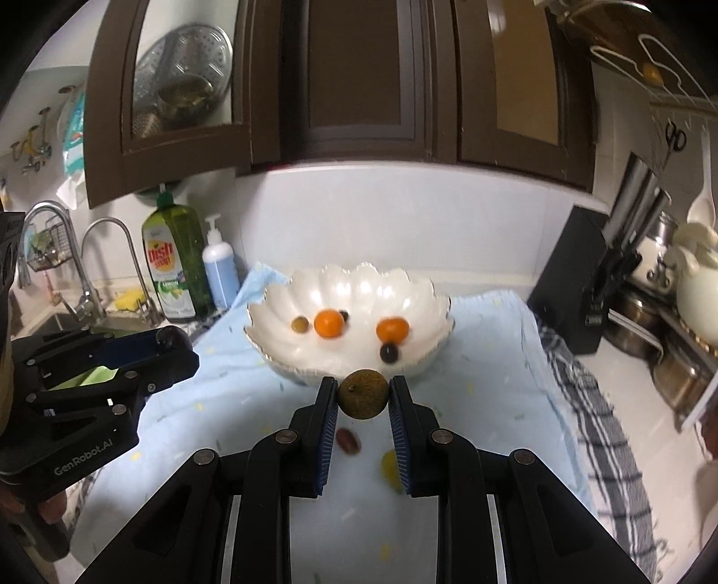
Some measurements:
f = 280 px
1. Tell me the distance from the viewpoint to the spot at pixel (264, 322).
15.3 in
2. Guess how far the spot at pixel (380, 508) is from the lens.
7.9 in
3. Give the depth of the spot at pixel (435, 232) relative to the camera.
18.7 in
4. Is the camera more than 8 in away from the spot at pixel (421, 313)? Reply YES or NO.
YES
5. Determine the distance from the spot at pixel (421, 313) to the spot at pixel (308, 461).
14.3 in
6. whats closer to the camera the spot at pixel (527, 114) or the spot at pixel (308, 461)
the spot at pixel (308, 461)
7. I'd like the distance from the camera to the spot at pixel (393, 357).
14.0 in
